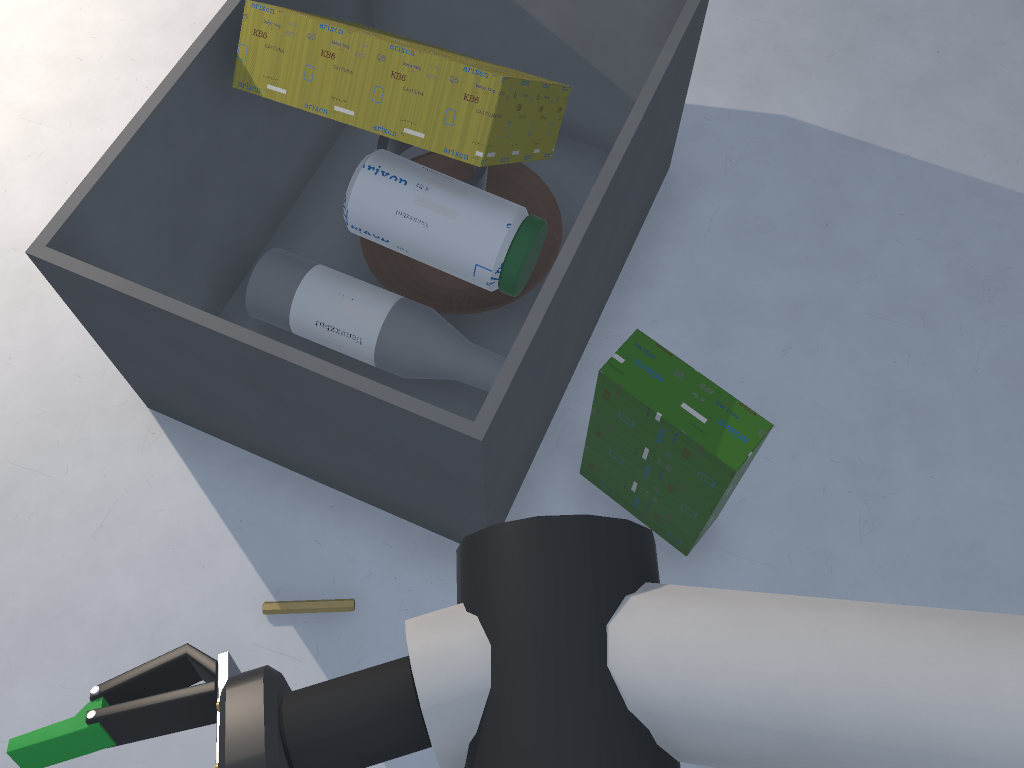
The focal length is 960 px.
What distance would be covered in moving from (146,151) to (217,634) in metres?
0.339

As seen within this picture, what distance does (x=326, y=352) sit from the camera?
2.594 ft

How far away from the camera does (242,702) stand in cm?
46.1

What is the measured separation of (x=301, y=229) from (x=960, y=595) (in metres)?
0.607

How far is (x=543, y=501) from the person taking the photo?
0.738m

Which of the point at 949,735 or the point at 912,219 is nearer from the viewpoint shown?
the point at 949,735

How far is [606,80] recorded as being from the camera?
0.810m

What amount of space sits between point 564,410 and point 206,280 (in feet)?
0.996

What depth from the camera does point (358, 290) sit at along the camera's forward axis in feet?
2.457

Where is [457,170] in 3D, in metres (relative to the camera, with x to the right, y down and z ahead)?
(-0.049, -0.190, 0.856)

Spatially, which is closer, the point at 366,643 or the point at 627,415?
the point at 627,415

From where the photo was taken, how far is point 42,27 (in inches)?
37.59

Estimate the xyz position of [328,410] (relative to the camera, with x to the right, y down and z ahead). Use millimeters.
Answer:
(-112, 16, 586)

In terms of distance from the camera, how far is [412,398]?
532 mm

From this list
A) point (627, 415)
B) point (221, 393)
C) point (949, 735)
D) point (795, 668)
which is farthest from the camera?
point (221, 393)

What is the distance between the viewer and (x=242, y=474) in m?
0.746

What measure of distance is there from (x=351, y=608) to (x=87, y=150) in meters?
0.505
